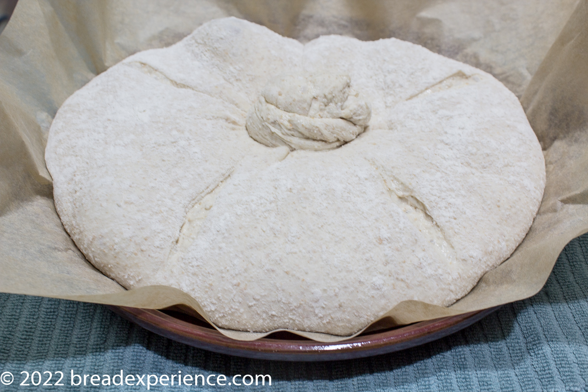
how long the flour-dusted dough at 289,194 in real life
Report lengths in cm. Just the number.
27.2

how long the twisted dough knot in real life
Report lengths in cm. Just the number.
7.1

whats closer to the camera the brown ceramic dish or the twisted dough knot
brown ceramic dish

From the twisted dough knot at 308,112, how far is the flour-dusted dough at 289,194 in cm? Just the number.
5.5

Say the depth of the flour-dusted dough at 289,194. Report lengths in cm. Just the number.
30.2

